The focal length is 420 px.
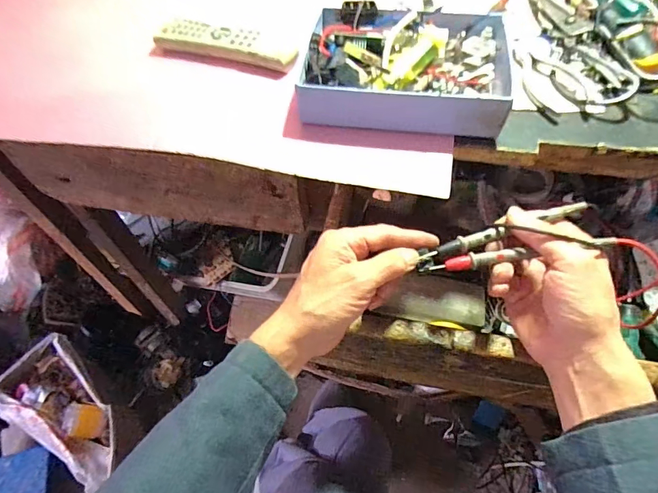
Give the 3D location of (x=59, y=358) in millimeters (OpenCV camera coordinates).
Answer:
(-618, 258, 944)

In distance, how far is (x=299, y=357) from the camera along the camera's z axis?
31.8 cm

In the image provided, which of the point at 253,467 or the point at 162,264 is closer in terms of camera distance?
the point at 253,467

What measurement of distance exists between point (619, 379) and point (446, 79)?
0.282 m

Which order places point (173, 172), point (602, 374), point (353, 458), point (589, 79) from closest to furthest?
1. point (602, 374)
2. point (589, 79)
3. point (173, 172)
4. point (353, 458)

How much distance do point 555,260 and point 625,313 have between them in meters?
0.180

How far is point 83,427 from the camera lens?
858 mm

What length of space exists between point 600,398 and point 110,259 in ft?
3.097

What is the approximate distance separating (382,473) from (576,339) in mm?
790

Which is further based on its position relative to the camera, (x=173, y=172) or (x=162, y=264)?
(x=162, y=264)

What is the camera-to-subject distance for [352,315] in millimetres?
315

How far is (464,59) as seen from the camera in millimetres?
402

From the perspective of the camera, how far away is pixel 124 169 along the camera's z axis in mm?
530

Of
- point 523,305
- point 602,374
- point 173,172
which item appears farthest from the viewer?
point 173,172

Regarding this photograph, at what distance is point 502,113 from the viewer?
348mm

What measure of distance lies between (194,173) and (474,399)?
2.765ft

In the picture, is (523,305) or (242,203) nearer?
(523,305)

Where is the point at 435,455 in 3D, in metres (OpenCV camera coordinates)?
(0.248, 0.487, 0.972)

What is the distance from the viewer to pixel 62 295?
116.0cm

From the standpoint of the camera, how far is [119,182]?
1.806 ft

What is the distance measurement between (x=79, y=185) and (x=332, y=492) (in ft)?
1.677

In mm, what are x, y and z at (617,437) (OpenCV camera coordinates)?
(190, 126, 278)

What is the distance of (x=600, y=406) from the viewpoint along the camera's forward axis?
29.2cm
